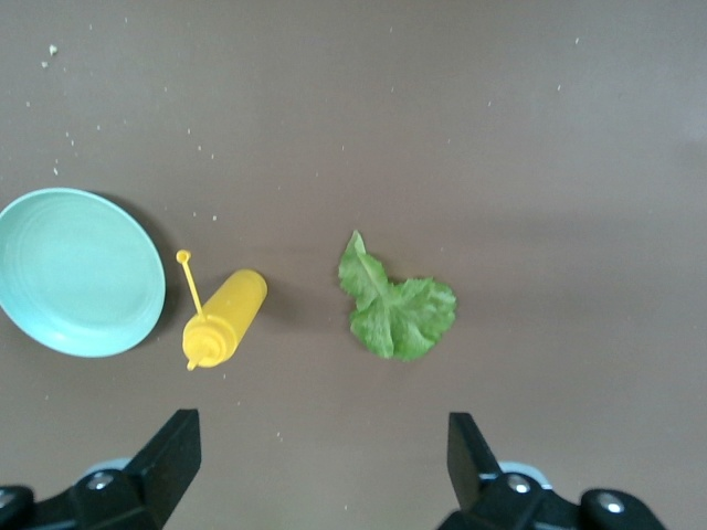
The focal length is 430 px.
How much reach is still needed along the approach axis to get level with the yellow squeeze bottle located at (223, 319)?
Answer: 211 mm
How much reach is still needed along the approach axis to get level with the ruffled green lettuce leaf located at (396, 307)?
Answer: 335 mm
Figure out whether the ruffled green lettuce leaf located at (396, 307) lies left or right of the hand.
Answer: Right
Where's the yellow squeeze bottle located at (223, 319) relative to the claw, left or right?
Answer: Left
